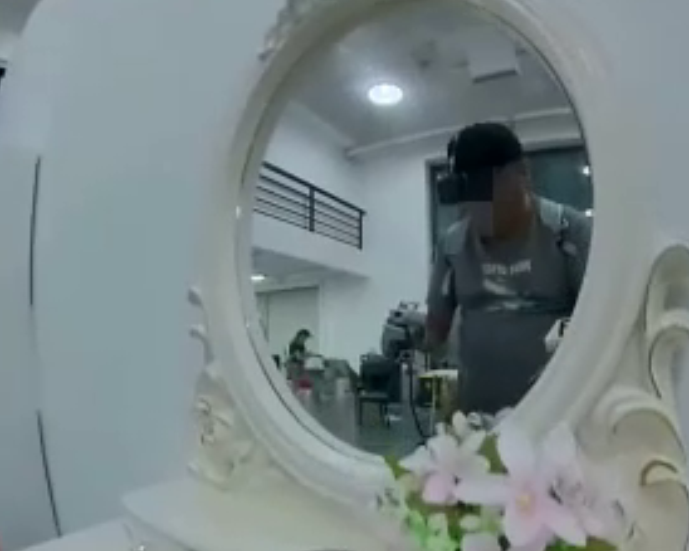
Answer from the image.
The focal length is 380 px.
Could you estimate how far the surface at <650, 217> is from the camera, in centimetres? 27.8 cm from the camera.
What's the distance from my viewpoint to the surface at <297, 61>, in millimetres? Roughly 542 mm.
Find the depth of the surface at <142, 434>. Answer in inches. I'd say 27.9 in.
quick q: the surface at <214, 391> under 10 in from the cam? Nope.
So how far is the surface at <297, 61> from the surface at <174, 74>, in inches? I'd say 14.1 in.
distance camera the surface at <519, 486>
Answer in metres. Roughly 0.184 m.
